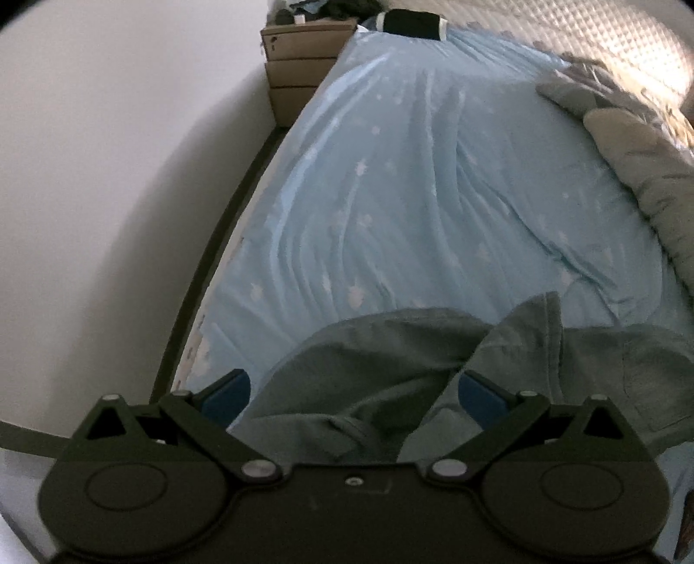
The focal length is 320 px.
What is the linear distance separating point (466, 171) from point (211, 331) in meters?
0.530

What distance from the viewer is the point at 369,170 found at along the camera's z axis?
559mm

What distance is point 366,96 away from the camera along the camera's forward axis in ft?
2.261

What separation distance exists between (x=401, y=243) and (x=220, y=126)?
3.086 ft

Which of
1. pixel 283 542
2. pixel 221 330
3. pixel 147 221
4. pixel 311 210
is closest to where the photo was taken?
pixel 283 542

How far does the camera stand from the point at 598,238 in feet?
1.579

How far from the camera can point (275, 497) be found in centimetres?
5.1

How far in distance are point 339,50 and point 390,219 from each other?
105.4 cm

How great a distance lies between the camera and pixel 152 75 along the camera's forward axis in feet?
1.943

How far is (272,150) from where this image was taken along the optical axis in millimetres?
1425

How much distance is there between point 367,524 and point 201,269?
123.2 cm

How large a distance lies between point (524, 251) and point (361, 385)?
1.143 ft

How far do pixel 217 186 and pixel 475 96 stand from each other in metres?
0.947

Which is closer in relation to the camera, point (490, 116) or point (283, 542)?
point (283, 542)

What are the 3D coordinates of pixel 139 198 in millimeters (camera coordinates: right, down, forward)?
(-587, -281, 729)

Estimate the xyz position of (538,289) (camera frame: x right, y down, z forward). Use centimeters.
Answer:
(29.2, -1.4, 44.0)

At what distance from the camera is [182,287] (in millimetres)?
1035

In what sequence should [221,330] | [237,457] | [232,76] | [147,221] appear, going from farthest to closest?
[232,76]
[147,221]
[221,330]
[237,457]

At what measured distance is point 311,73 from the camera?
1.160 meters

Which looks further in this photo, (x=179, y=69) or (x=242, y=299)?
(x=179, y=69)

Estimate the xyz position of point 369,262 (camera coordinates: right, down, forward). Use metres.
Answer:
(0.029, -0.053, 0.471)

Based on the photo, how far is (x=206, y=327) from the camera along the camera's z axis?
1.439ft

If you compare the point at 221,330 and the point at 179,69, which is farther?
the point at 179,69
